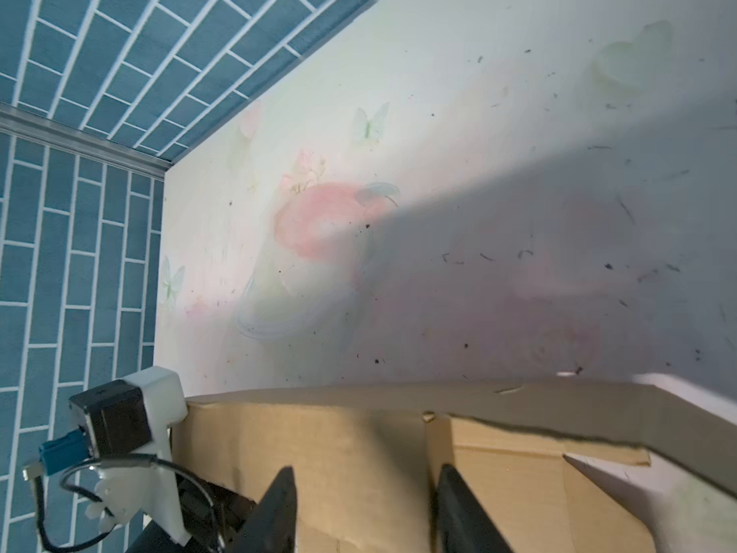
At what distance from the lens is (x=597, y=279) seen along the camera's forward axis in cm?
19.5

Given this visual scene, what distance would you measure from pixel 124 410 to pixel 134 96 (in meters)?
0.53

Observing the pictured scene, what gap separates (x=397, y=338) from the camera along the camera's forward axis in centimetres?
27.7

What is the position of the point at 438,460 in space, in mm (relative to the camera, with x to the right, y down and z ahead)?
(19, 48, 91)

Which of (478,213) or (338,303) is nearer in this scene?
(478,213)

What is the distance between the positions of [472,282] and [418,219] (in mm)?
68

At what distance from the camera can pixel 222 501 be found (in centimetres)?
18.5

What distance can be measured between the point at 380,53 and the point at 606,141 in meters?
0.22

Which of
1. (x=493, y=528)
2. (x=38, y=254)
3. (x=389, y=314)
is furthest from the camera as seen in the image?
(x=38, y=254)

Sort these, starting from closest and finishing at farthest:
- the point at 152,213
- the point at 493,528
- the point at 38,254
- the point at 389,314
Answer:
the point at 493,528 → the point at 389,314 → the point at 38,254 → the point at 152,213

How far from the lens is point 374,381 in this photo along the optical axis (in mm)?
287

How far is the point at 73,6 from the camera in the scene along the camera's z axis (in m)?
0.38

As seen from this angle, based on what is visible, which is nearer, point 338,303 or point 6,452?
point 338,303

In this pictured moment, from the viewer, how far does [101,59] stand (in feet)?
1.47

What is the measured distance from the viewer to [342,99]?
354 mm

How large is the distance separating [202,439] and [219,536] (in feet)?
0.17

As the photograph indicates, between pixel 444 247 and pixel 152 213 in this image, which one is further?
pixel 152 213

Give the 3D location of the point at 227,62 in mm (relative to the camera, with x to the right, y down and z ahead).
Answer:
(-188, -267, 457)

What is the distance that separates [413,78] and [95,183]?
645 mm

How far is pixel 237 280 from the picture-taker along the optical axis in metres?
0.45

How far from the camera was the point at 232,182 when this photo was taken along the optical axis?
48.8 cm

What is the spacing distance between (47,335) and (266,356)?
45.2 cm

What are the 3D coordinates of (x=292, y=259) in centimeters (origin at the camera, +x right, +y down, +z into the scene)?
(-8.6, -1.6, 37.9)
